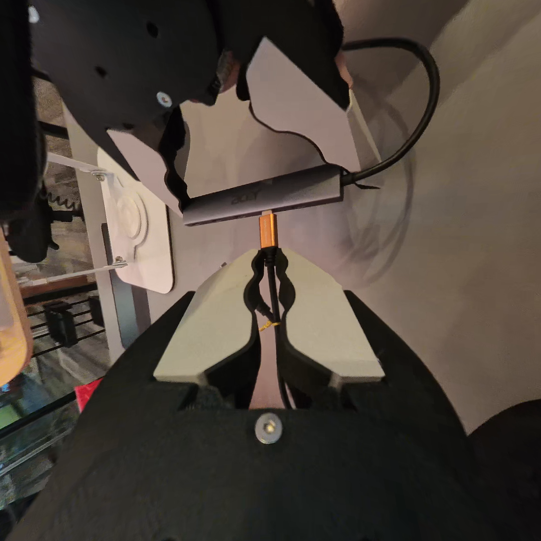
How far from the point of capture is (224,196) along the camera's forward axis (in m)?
0.159

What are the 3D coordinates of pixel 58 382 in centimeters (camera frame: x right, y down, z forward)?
(-337.0, 178.0, 360.8)

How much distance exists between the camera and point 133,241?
1.167ft

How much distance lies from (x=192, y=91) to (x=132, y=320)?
440 millimetres

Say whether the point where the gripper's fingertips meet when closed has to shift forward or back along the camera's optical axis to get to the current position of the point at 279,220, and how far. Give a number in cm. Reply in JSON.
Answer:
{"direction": "forward", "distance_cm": 8.4}

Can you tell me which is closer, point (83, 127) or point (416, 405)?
point (416, 405)

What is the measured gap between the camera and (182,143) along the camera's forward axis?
5.89 inches

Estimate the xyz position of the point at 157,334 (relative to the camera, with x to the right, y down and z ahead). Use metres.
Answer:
(-0.037, 0.021, 0.075)

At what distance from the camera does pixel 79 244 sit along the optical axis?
2.217 meters

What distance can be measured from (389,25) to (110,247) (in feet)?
1.556

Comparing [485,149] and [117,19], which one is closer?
[117,19]

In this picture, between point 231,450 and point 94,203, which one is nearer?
point 231,450

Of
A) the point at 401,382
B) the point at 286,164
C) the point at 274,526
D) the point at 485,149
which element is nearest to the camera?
the point at 274,526

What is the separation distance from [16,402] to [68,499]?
7526 mm

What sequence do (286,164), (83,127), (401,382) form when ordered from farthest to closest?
(286,164)
(83,127)
(401,382)

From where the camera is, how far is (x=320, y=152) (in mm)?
113

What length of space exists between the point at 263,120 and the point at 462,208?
0.145 metres

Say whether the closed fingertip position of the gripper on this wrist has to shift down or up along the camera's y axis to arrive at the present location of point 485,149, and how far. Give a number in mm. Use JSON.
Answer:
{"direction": "up", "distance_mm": 65}

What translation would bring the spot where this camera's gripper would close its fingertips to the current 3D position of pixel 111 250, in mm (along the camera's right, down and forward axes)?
(-292, -25, 274)

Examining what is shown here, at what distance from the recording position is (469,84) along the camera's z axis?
0.140 m

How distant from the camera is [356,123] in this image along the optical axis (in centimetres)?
10.1

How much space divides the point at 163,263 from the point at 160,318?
0.920 ft

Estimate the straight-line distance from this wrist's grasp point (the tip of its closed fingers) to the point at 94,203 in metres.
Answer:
0.438

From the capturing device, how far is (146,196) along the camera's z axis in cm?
32.2

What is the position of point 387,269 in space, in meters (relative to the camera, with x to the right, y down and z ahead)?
(0.095, -0.001, 0.185)

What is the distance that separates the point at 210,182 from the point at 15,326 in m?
0.240

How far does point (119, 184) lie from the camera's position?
34.5 centimetres
